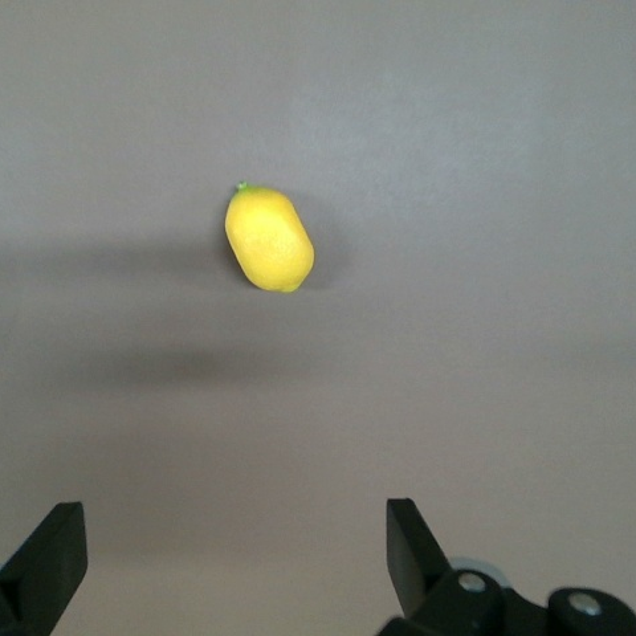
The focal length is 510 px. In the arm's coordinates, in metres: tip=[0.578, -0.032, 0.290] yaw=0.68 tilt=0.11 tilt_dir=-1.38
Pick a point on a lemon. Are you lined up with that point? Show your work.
Lemon: at (265, 232)
Where the gripper would land: (272, 316)
Gap right in the image ≈ -0.003 m
Gap up in the image ≈ 0.076 m
Image right, in the arm's axes = (cos(yaw), sin(yaw)) = (cos(0.68), sin(0.68)) = (0.778, 0.629)
Image up, in the arm's axes = (-sin(yaw), cos(yaw)) = (-0.629, 0.778)
Move = gap right × image right + gap up × image up = -0.003 × (0.778, 0.629) + 0.076 × (-0.629, 0.778) = (-0.050, 0.057) m
New position = tip + move = (0.578, -0.032) + (-0.050, 0.057) = (0.528, 0.025) m
Length of the move = √((-0.050)² + 0.057²) = 0.076 m
Lined up (within 0.02 m)? 0.076 ≥ 0.02, so no
